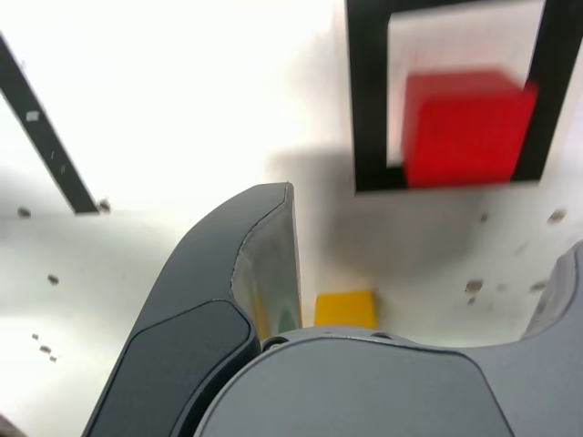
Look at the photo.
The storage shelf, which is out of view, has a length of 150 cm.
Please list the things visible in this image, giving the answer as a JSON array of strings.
["grey gripper fingers", "red block", "yellow block", "black strips", "white surface with dark marks"]
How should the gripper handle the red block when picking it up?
It should align its fingers with two opposite sides of the block and close them gently.
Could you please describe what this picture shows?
The picture shows a grey robotic gripper above a marked white surface with black strips, a red block and a yellow block.
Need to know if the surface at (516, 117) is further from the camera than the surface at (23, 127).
no
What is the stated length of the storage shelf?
150 cm
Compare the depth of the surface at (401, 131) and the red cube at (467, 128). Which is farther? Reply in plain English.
Seen from the camera, of the surface at (401, 131) and the red cube at (467, 128) the further one is the surface at (401, 131).
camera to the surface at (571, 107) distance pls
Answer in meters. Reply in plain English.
The camera sees the surface at (571, 107) at a depth of 0.165 meters.
